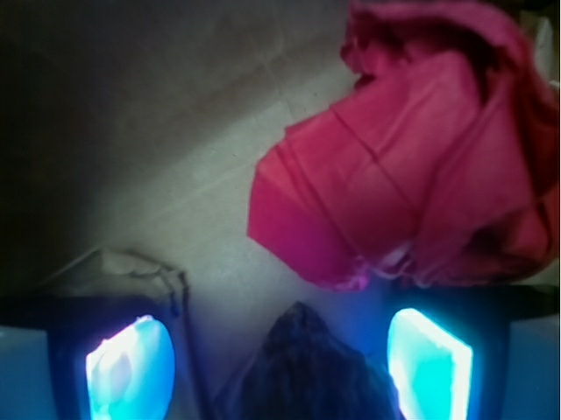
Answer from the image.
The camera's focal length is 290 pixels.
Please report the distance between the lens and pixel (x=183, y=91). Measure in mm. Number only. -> 75
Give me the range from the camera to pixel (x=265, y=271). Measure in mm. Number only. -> 72
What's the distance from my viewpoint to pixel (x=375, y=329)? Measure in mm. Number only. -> 68
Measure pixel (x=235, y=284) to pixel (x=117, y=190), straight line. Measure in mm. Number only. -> 42
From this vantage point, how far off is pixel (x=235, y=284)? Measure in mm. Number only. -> 72
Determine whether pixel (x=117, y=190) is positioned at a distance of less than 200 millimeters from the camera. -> Yes.
